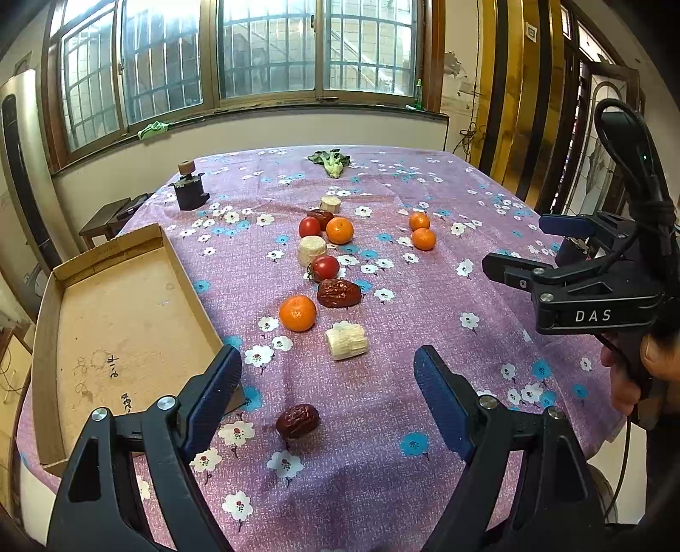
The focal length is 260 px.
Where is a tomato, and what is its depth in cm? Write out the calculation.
Position in the image: (324, 267)
Endpoints: (309, 271), (339, 264)
Size in pixels = √((339 - 309)² + (271 - 264)²) = 31 px
Actual size ≈ 3.4 cm
Distance from the camera = focal length · actual size / size in pixels = 260 · 3.4 / 31 = 28.5 cm
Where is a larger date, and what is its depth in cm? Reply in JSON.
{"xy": [337, 292], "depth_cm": 25.6}
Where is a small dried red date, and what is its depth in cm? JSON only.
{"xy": [297, 420], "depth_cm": 16.2}
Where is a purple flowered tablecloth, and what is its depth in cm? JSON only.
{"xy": [382, 488], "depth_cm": 13.1}
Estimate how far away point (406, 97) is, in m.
1.275
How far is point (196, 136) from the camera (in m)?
1.183
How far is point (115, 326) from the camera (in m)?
0.217
